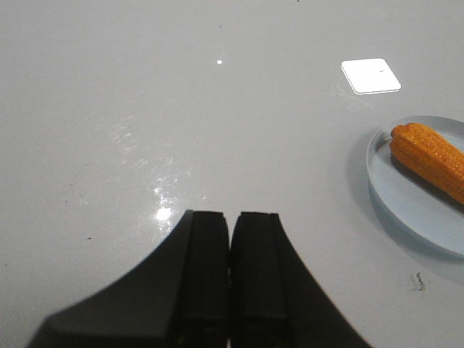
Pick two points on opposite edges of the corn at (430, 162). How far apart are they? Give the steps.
Real span ≈ 4.7 cm
Edge pixels: (421, 176), (446, 140)
Span in pixels = √((446 - 421)² + (176 - 140)²) = 44 px
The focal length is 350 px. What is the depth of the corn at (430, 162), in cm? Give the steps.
Depth = focal length × real span / span in pixels = 350 × 4.7 / 44 = 37.4 cm
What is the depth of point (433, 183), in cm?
38.2
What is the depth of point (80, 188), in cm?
38.0
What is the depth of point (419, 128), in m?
0.39
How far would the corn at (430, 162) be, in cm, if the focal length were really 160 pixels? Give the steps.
Depth = focal length × real span / span in pixels = 160 × 4.7 / 44 = 17.1 cm
